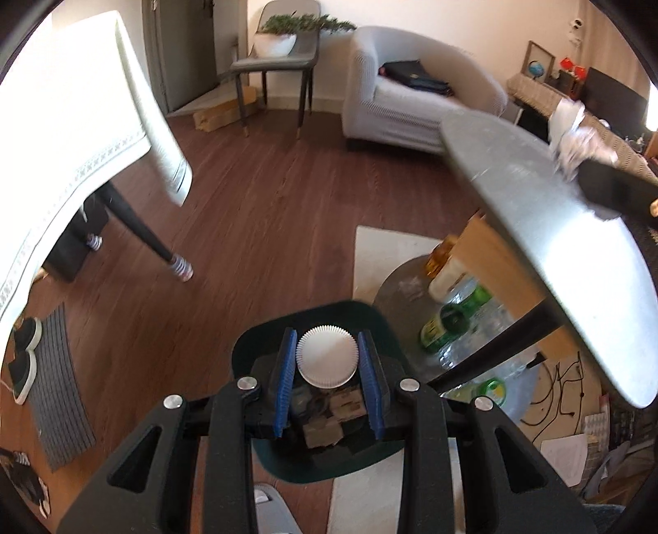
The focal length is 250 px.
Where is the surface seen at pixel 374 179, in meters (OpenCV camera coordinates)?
(0.201, -0.388, 1.003)

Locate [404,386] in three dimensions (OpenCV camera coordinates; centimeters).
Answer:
(2.5, 3.8, 7.4)

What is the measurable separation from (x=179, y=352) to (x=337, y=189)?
78.1cm

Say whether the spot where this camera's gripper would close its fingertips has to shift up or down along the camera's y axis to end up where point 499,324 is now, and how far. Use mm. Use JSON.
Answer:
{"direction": "down", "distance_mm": 47}

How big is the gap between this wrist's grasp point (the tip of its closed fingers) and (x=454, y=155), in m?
0.172

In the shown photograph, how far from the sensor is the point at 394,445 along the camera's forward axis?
0.261 m

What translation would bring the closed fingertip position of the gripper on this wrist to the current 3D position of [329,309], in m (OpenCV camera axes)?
(0.004, 0.018, 0.221)

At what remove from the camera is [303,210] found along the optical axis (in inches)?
34.01

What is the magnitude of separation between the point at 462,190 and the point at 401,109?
481 mm

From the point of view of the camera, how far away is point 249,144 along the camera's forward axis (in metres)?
1.139

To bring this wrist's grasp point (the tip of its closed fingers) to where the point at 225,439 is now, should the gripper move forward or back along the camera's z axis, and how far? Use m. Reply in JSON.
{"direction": "back", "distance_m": 0.080}

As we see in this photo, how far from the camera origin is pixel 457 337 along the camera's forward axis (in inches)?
15.43

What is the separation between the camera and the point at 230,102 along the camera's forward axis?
127.8 centimetres

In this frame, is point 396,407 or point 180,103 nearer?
point 396,407

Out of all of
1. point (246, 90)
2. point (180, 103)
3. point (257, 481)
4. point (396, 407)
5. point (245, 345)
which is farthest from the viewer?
point (180, 103)

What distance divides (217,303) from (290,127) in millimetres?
1115

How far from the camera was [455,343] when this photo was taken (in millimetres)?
424

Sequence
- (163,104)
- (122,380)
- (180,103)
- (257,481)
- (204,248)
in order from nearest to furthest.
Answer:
(257,481), (122,380), (204,248), (163,104), (180,103)

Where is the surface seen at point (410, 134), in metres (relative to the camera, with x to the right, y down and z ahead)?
(0.365, -0.599, 0.941)

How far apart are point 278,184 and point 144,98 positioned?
2.286ft

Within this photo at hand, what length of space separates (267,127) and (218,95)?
1.086 metres

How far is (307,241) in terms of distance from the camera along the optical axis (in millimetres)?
784

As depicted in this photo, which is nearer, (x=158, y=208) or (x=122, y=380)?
(x=122, y=380)

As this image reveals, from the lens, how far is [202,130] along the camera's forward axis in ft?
4.147

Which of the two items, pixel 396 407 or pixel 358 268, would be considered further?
pixel 358 268

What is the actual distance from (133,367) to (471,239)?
2.650 feet

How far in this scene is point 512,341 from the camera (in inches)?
7.22
